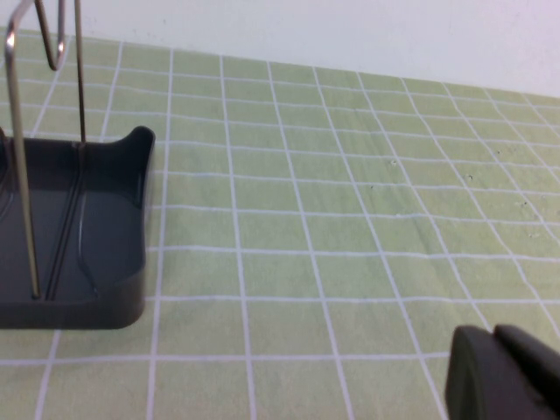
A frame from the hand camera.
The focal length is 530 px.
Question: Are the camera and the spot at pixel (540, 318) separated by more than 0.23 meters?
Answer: yes

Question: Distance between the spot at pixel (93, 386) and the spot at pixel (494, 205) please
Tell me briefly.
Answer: They're about 0.349 meters apart.

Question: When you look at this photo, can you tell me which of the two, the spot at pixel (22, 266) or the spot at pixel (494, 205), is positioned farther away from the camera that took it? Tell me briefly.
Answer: The spot at pixel (494, 205) is more distant.

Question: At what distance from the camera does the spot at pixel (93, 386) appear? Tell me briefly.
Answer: I'd say 0.265 meters.

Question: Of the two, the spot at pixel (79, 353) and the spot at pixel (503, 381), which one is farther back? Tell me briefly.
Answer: The spot at pixel (79, 353), it's more distant.

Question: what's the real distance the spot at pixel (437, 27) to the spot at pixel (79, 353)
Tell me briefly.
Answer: I'd say 0.485 meters.

